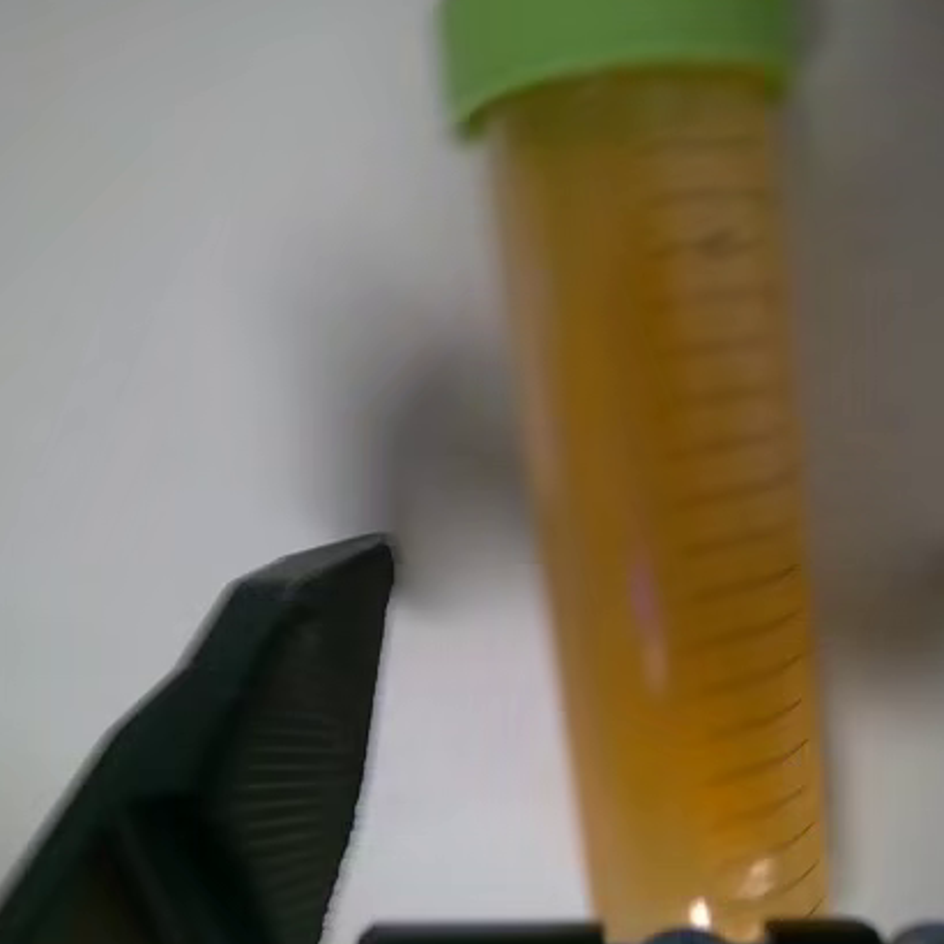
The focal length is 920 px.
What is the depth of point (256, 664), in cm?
7.1
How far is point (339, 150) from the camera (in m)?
0.105
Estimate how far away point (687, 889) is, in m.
0.096
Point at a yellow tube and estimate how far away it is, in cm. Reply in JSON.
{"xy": [641, 206], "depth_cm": 9.0}
